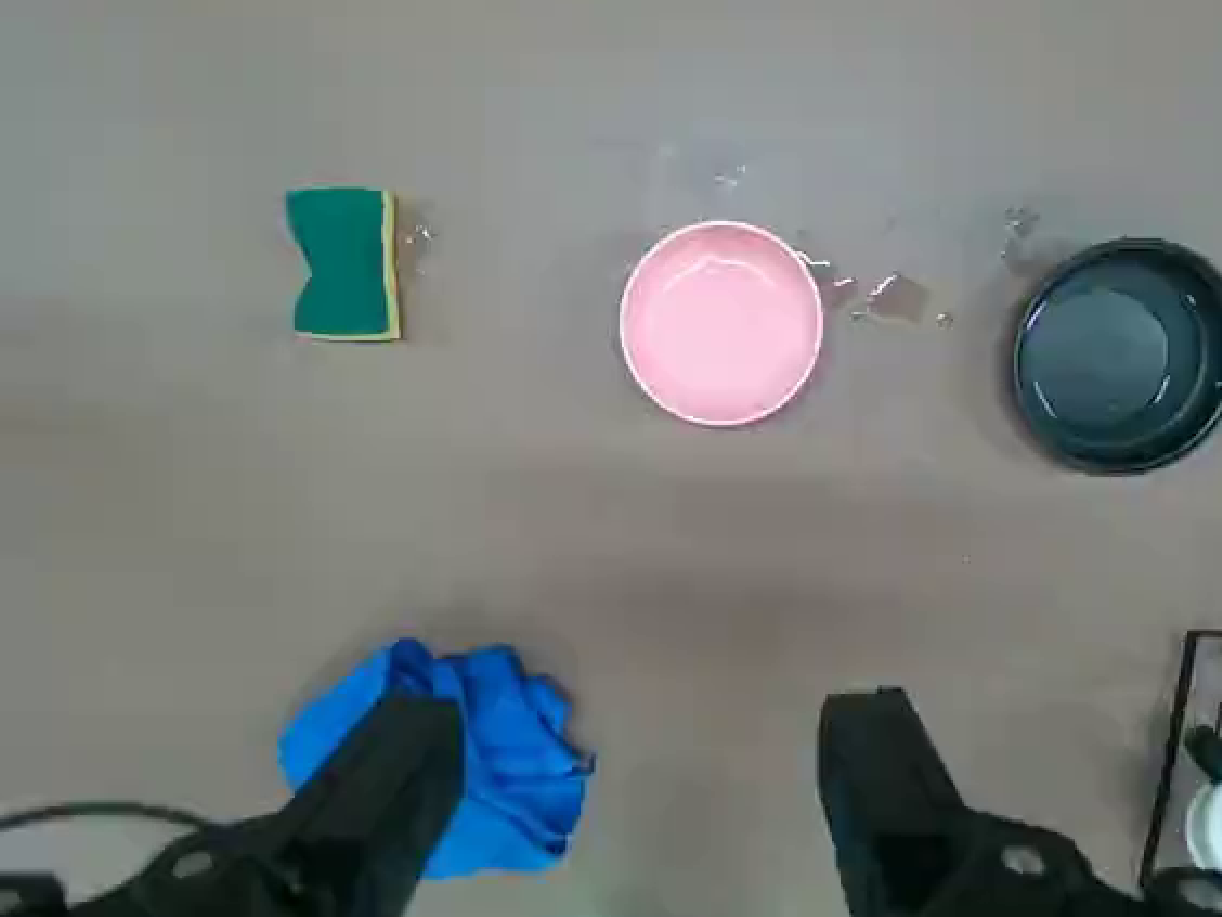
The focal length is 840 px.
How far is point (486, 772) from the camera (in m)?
0.63
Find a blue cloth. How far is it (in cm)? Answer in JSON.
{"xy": [527, 781], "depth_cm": 63.5}
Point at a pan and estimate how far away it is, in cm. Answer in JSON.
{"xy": [1134, 358], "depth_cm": 60.2}
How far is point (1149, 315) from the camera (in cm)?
59.6
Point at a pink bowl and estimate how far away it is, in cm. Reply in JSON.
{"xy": [720, 302], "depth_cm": 59.1}
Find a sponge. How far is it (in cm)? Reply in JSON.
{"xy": [343, 226], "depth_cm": 59.2}
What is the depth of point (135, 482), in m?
0.64
